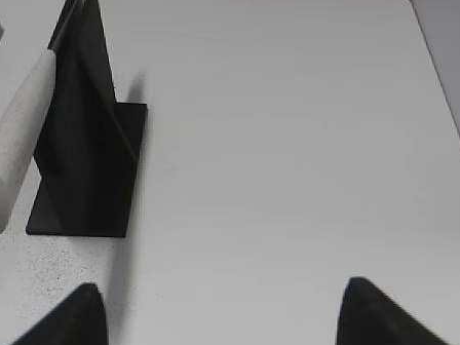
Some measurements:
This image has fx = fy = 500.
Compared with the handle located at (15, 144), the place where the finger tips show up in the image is lower.
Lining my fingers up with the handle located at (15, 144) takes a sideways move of 10.4 centimeters to the left.
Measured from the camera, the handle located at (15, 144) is 25.9 centimeters away.
